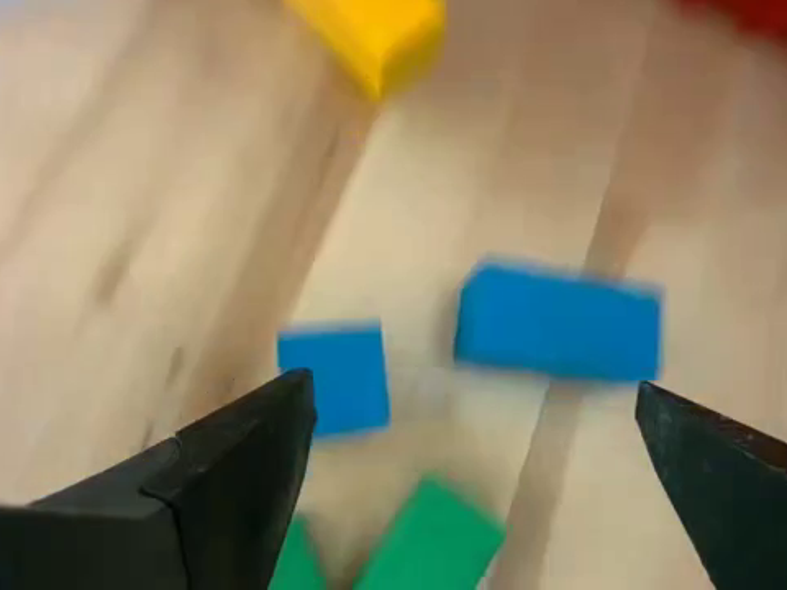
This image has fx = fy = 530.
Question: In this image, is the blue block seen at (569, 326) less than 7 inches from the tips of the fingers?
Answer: Yes

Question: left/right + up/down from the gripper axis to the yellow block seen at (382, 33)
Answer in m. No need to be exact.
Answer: Left by 0.02 meters, up by 0.08 meters

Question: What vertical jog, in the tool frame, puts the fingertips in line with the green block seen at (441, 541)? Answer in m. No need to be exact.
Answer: Down by 0.07 meters

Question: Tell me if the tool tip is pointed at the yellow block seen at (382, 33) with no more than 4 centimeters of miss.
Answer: No

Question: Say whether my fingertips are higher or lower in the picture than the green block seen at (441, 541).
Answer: Higher

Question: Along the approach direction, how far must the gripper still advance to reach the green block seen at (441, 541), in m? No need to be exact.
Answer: ~0.03 meters

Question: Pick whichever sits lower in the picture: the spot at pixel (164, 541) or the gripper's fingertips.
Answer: The spot at pixel (164, 541)

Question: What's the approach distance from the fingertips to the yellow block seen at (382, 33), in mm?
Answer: ~98 millimeters

